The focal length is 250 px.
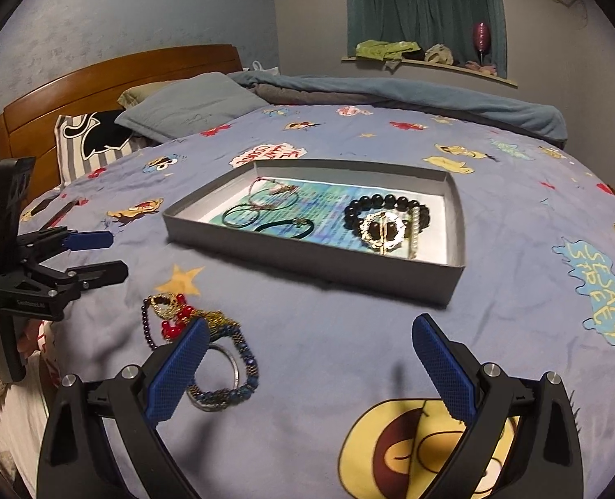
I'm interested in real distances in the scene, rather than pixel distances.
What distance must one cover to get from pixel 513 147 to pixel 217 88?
4.220 feet

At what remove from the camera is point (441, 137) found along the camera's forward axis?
1.858ft

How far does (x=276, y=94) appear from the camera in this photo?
116.6cm

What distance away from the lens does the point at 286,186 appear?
1.144 ft

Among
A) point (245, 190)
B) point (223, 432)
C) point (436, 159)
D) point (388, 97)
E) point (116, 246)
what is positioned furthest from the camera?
point (388, 97)

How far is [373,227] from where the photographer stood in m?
0.227

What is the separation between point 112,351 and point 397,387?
0.226 meters

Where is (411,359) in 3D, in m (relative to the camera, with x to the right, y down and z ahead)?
(0.061, 0.064, 0.128)

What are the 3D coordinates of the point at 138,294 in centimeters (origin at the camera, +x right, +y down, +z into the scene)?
(-16.7, 4.4, 20.6)

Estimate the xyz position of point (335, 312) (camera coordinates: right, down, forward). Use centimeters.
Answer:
(1.9, 4.2, 16.4)

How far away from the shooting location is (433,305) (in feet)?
0.509

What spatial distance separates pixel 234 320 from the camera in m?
0.172

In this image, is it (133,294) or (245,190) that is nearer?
(133,294)

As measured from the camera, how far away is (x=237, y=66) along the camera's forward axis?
4.904 ft

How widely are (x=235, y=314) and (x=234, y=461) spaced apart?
0.104m

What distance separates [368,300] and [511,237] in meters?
0.183

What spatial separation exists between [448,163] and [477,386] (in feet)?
1.434

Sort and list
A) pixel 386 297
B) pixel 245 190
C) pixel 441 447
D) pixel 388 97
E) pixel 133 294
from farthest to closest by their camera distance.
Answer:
1. pixel 388 97
2. pixel 245 190
3. pixel 133 294
4. pixel 386 297
5. pixel 441 447

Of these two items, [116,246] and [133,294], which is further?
[116,246]

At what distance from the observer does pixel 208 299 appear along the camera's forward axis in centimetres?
19.0

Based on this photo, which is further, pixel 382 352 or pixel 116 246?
pixel 116 246

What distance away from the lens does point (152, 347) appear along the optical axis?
16.4 cm

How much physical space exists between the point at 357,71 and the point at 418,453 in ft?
8.233
